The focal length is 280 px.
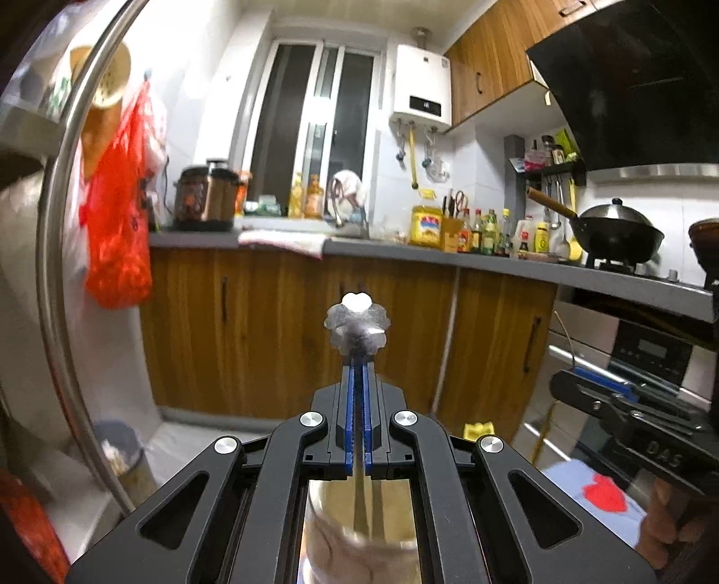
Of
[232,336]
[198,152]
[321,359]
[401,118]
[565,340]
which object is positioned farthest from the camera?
[401,118]

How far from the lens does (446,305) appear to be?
1029mm

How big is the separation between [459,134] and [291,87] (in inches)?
42.83

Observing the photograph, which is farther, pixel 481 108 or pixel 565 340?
pixel 481 108

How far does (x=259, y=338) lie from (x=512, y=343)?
2.648 feet

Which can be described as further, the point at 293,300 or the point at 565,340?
the point at 293,300

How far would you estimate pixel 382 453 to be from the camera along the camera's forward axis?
68 mm

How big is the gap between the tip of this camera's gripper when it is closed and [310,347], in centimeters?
85.1

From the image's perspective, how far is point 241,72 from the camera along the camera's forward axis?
103.1cm

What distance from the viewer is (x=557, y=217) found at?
3.325ft

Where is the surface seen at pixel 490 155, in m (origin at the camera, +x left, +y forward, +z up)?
(-0.717, 1.265, 0.781)

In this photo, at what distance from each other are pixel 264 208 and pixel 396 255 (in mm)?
847

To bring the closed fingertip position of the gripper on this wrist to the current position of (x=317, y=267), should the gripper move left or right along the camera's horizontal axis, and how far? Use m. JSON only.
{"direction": "left", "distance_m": 0.139}

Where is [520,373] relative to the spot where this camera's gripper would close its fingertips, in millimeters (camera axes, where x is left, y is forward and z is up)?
(-437, 513, -172)

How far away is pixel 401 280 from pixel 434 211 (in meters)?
0.57

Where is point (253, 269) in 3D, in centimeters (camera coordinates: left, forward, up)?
(35.1, 86.0, 9.0)

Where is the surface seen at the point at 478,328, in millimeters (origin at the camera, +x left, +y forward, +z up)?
(-394, 863, -105)

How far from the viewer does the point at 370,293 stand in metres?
0.96

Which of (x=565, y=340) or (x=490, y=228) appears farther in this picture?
(x=490, y=228)

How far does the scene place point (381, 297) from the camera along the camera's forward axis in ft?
3.18

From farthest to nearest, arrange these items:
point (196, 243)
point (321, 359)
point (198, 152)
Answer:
point (198, 152) → point (321, 359) → point (196, 243)

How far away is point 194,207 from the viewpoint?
83.6 cm

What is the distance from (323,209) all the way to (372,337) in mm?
1414

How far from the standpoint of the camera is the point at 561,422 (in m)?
0.47

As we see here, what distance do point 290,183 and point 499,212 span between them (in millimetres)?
1190

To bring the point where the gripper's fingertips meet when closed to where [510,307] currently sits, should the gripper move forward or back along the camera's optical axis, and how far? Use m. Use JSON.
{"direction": "forward", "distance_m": 0.580}

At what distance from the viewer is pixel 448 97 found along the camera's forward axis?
49.23 inches
